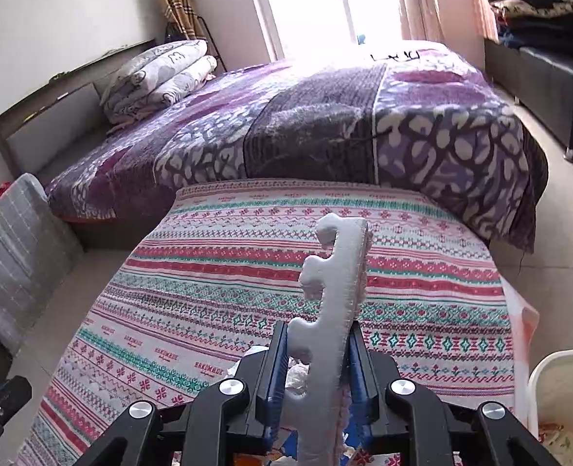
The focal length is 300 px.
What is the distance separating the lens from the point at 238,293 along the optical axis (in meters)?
0.369

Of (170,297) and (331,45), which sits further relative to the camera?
(331,45)

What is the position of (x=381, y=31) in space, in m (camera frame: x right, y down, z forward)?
(0.716, -1.685, 1.980)

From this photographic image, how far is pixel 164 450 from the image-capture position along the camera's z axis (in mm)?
60

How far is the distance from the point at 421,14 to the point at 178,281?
2369 millimetres

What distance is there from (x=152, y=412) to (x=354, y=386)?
2.33 inches

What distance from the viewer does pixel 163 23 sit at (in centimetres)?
197.6

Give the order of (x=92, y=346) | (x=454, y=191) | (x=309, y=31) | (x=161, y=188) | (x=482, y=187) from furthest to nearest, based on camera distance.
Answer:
(x=309, y=31) → (x=161, y=188) → (x=454, y=191) → (x=482, y=187) → (x=92, y=346)

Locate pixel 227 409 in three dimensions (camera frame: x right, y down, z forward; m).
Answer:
(-0.017, 0.046, 0.068)

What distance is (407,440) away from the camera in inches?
2.25

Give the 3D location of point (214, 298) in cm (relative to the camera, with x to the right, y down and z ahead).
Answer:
(-9.4, 8.3, 37.7)

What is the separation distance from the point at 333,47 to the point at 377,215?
2.444 metres

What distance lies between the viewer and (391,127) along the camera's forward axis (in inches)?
18.59

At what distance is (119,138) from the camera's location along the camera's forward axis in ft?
4.416

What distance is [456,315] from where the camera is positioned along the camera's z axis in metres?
0.253

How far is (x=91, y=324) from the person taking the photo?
0.410 m

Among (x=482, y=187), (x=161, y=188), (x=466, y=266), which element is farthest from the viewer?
(x=161, y=188)

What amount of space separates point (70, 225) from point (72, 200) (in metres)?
0.261

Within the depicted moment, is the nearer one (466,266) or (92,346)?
(466,266)

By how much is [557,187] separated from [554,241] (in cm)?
30.0

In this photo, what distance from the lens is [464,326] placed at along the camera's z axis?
0.796 feet

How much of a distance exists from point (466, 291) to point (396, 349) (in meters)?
0.103

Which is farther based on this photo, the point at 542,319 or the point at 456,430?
the point at 542,319
